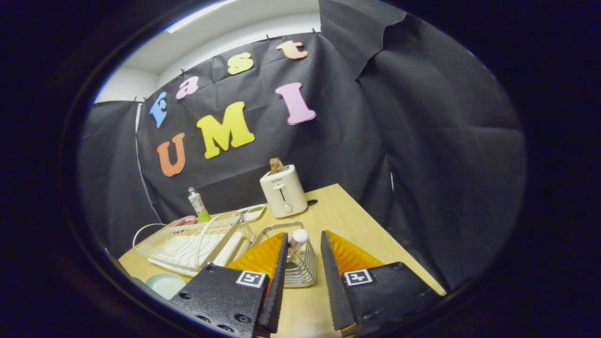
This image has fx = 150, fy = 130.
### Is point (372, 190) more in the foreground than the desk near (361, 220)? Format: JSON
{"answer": false}

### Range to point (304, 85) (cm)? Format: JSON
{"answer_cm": 78.8}

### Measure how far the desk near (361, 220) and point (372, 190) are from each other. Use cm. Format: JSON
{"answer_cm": 61.1}

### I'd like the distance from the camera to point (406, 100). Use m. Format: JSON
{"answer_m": 0.446}

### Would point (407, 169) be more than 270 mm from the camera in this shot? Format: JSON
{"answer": true}

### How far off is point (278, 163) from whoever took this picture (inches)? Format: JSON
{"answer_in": 21.4}

